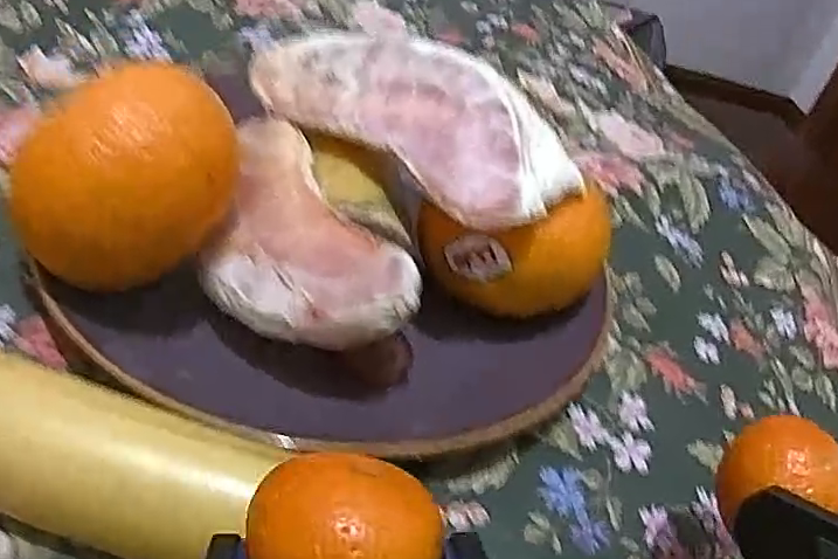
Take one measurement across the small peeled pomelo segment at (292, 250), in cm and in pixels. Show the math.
Actual size ≈ 4.2 cm
Opposite edges: (225, 311), (335, 212)
Size in the image = √((335 − 225)² + (311 − 212)²) = 148 px
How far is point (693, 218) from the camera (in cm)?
32.0
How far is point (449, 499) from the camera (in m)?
0.19
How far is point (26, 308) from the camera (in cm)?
19.5
